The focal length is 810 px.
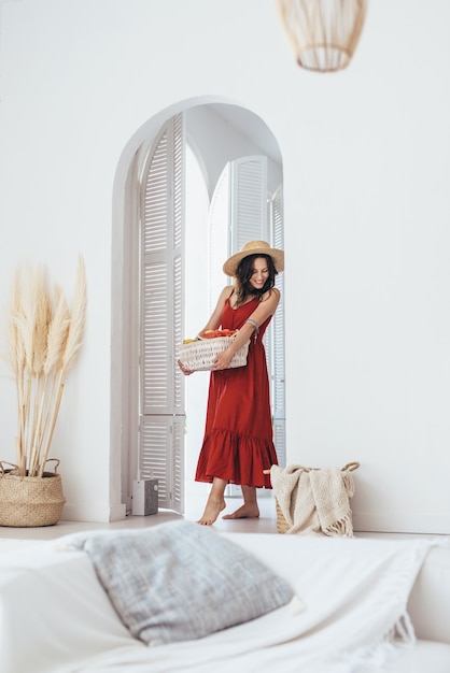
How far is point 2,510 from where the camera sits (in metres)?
4.57

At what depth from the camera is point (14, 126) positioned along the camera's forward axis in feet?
17.5

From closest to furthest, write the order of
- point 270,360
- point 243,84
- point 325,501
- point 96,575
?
point 96,575, point 325,501, point 243,84, point 270,360

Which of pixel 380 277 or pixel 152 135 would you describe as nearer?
pixel 380 277

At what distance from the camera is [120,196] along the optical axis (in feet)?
16.5

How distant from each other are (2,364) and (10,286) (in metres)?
0.50

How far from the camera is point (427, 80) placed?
4.22 metres

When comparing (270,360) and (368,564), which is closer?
(368,564)

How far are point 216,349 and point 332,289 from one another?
70cm

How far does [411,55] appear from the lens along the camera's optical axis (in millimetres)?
4258

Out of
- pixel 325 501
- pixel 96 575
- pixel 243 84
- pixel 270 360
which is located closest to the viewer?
pixel 96 575

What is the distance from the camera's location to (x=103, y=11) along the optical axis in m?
5.13

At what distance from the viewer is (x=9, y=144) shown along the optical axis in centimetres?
532

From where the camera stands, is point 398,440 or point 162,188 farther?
point 162,188

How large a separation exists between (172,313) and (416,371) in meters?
1.80

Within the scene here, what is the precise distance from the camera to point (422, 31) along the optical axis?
4.25 m

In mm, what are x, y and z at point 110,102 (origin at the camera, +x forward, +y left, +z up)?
(5031, 708, 1446)

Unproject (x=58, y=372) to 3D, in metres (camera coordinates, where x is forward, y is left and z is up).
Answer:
(4.92, 1.00, -0.22)

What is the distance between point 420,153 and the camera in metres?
4.20

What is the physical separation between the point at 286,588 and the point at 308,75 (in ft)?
11.0

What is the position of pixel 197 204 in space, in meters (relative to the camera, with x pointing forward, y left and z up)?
(7.27, 0.24, 1.18)

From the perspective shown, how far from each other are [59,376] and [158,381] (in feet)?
2.33

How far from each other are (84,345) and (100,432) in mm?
533
